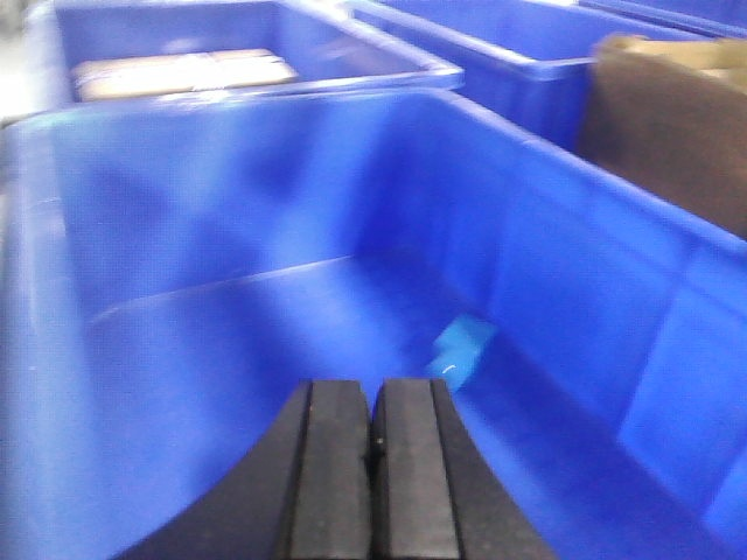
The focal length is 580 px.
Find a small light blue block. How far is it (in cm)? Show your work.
Position in the image: (463, 347)
Endpoints: (438, 337), (480, 362)
Span in pixels = sqrt((480 - 438)^2 + (362 - 337)^2) = 49 px
Physical span ≈ 3.6 cm
Depth = focal length * physical span / span in pixels = 580 * 3.6 / 49 = 42.6 cm
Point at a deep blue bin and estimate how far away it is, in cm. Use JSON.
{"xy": [608, 257], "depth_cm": 35.4}
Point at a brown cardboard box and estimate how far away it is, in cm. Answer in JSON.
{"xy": [671, 128], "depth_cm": 51.4}
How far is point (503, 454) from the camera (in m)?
0.368
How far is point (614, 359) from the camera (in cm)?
36.7
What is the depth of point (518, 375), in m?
0.421
